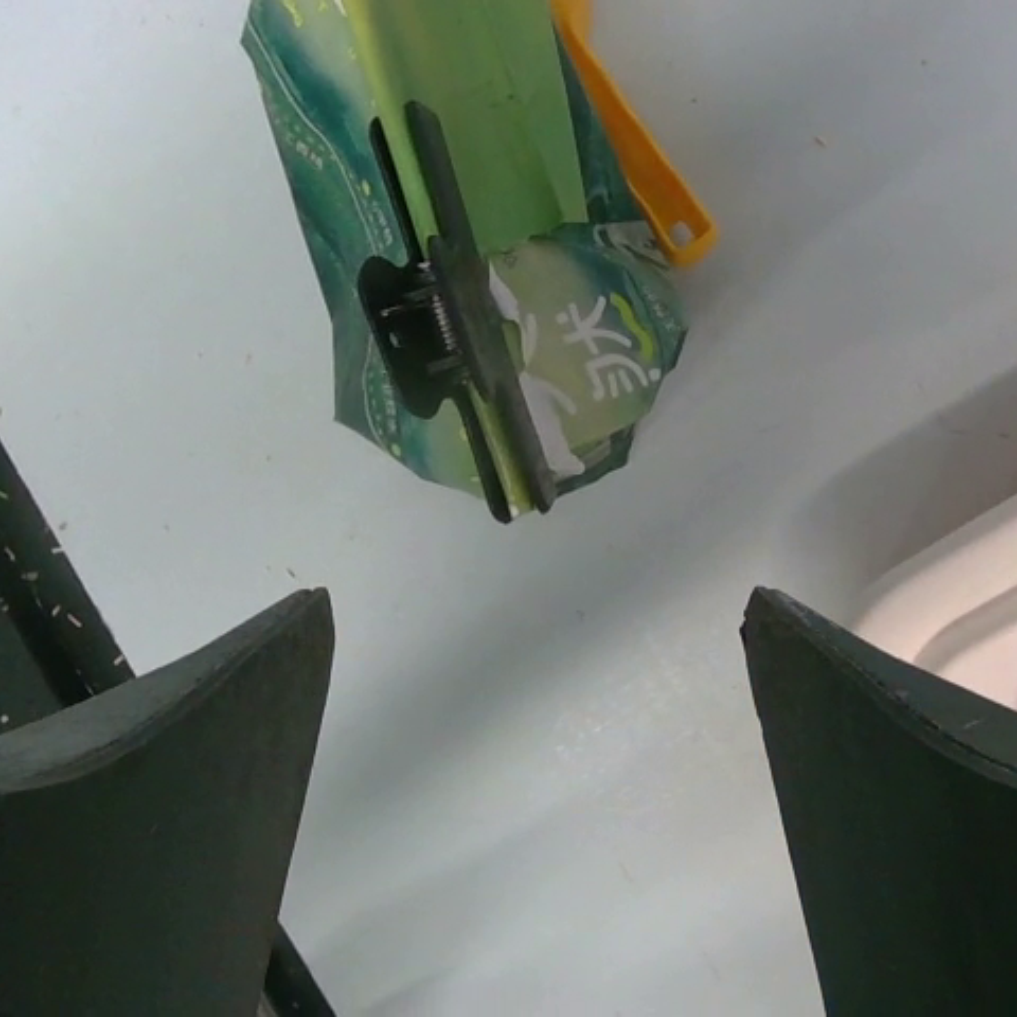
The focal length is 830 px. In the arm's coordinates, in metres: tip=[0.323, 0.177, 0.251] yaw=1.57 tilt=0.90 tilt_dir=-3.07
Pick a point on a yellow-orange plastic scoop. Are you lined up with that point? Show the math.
Yellow-orange plastic scoop: at (687, 232)
Spot straight below the gripper: (582, 548)
Gap right in the picture ≈ 0.048 m
Gap up in the picture ≈ 0.143 m
Picture right, in the arm's axes = (cos(yaw), sin(yaw)) = (cos(1.57), sin(1.57)) = (0.001, 1.000)
Picture up, in the arm's axes = (-sin(yaw), cos(yaw)) = (-1.000, 0.001)
Move = gap right * picture right + gap up * picture up = 0.048 * (0.001, 1.000) + 0.143 * (-1.000, 0.001) = (-0.143, 0.048) m
Target = tip + move = (0.323, 0.177) + (-0.143, 0.048) = (0.180, 0.225) m
Length of the move = sqrt((-0.143)^2 + 0.048^2) = 0.151 m
Lined up (within 0.02 m)? 0.151 >= 0.02, so no
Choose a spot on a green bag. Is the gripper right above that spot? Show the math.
Green bag: at (583, 295)
Spot straight below the gripper: (582, 548)
Gap right in the picture ≈ 0.006 m
Gap up in the picture ≈ 0.081 m
Picture right, in the arm's axes = (cos(yaw), sin(yaw)) = (cos(1.57), sin(1.57)) = (0.001, 1.000)
Picture up, in the arm's axes = (-sin(yaw), cos(yaw)) = (-1.000, 0.001)
Move = gap right * picture right + gap up * picture up = 0.006 * (0.001, 1.000) + 0.081 * (-1.000, 0.001) = (-0.081, 0.006) m
Target = tip + move = (0.323, 0.177) + (-0.081, 0.006) = (0.242, 0.183) m
Length of the move = sqrt((-0.081)^2 + 0.006^2) = 0.081 m
Lined up (within 0.02 m)? 0.081 >= 0.02, so no
